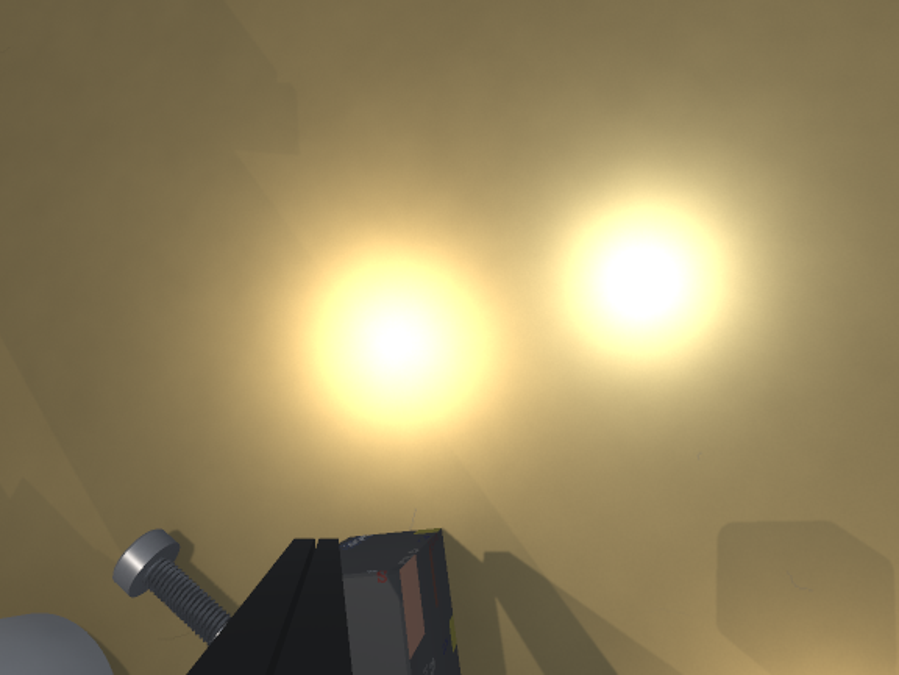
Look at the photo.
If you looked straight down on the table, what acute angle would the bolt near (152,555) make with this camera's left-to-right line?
33 degrees
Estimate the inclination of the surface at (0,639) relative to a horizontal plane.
84 degrees
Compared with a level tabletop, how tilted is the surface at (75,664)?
83 degrees
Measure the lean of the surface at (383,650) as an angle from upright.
90 degrees
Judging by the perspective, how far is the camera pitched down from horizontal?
78 degrees
